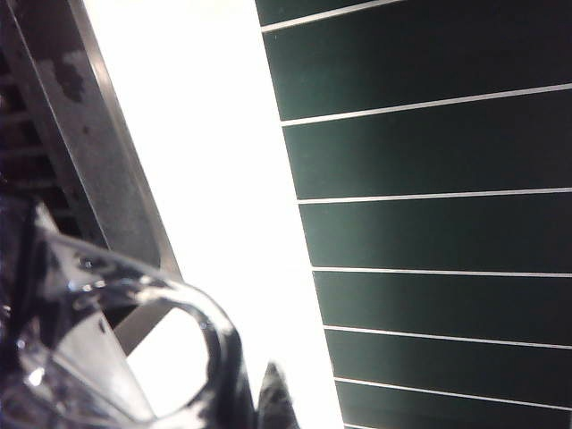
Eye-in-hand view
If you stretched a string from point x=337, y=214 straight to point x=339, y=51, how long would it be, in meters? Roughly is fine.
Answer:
0.14 meters.
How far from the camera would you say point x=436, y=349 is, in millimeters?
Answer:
414 millimeters.
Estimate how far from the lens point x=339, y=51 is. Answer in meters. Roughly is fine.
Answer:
0.32 meters.
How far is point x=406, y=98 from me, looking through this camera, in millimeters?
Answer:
317 millimeters.
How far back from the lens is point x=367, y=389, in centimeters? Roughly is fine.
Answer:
47 centimeters.
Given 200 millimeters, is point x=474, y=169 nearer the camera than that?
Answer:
No.
